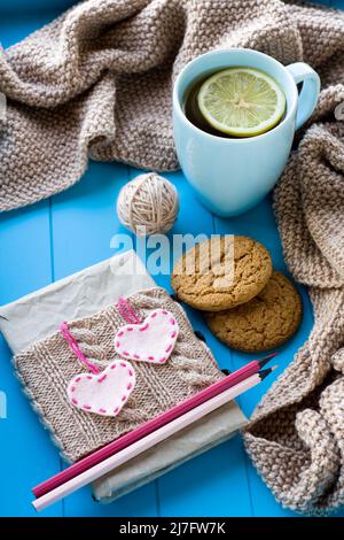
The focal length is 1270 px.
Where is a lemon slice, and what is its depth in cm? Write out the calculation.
Pixel: (241, 101)
Endpoints: (197, 97), (284, 107)
Apparent span = √((284 − 197)² + (107 − 97)²) = 88 px
Physical span ≈ 5.4 cm
Depth = focal length × physical span ÷ apparent span = 1270 × 5.4 ÷ 88 = 77.9 cm
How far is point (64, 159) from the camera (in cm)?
84.2
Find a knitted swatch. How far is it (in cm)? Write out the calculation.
Pixel: (99, 348)
Endpoints: (32, 401), (204, 346)
Apparent span = √((204 − 32)² + (401 − 346)²) = 181 px
Physical span ≈ 10.7 cm
Depth = focal length × physical span ÷ apparent span = 1270 × 10.7 ÷ 181 = 75.1 cm
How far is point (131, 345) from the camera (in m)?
0.766
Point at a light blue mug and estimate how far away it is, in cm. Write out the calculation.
Pixel: (245, 156)
Endpoints: (208, 207), (273, 59)
Apparent span = √((273 − 208)² + (207 − 59)²) = 162 px
Physical span ≈ 9.9 cm
Depth = focal length × physical span ÷ apparent span = 1270 × 9.9 ÷ 162 = 77.6 cm
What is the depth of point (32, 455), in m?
0.752
